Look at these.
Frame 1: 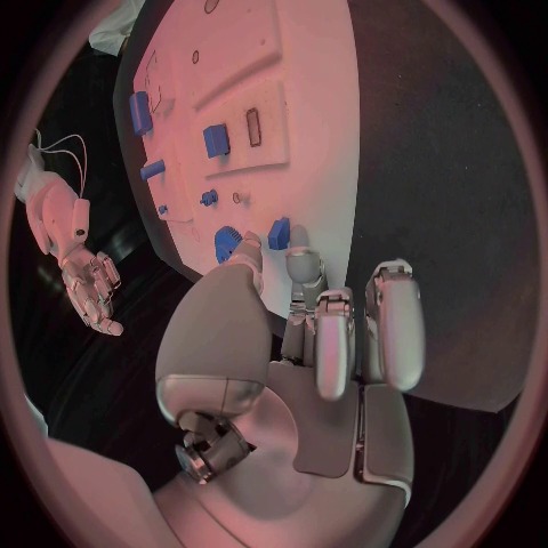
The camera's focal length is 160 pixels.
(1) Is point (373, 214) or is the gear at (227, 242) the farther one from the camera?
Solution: The gear at (227, 242).
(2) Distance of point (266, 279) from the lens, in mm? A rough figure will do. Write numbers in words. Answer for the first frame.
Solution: One hundred ninety-six millimetres.
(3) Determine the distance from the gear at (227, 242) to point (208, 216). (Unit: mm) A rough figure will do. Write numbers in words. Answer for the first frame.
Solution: Fifty-six millimetres.
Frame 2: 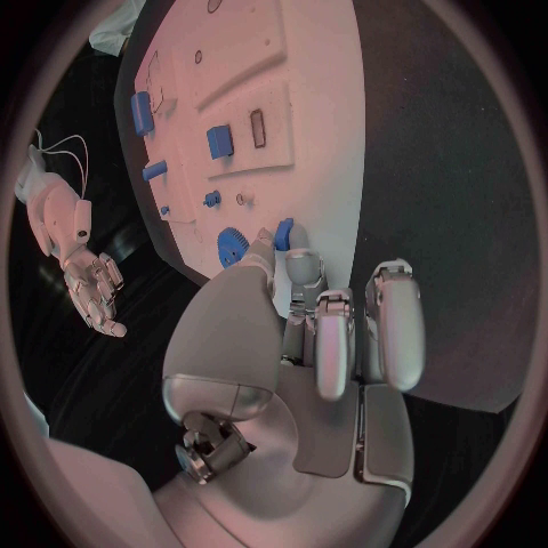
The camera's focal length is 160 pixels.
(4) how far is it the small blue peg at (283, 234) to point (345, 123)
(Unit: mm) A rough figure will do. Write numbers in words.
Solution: Eighty-two millimetres.
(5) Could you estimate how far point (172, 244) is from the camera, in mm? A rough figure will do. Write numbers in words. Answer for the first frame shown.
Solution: Three hundred fifty millimetres.
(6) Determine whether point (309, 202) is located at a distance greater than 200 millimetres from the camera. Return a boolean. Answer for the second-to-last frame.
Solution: False
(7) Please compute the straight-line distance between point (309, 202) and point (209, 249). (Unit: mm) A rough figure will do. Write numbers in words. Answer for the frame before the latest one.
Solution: One hundred eighty-six millimetres.
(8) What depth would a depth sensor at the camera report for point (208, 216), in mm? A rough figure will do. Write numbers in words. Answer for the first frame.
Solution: Two hundred four millimetres.
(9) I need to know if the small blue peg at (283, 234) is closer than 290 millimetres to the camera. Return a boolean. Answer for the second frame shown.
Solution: True
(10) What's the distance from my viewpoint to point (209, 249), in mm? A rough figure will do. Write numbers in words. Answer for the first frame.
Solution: Two hundred forty-three millimetres.
